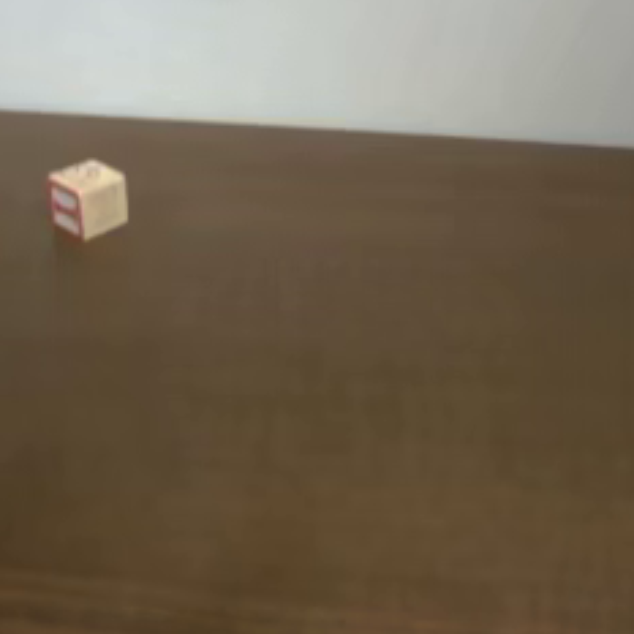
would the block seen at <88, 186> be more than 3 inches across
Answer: No.
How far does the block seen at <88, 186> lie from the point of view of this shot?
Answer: 18.6 inches.
